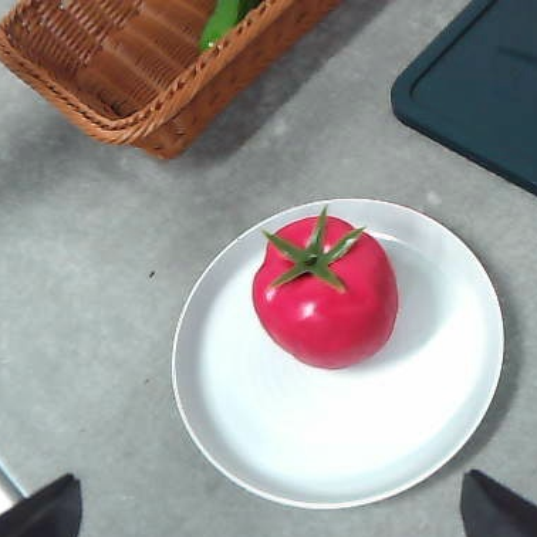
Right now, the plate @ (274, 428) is 23.9 cm from the gripper tips.
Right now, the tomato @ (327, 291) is 20.0 cm from the gripper tips.
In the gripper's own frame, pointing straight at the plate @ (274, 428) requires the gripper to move down.
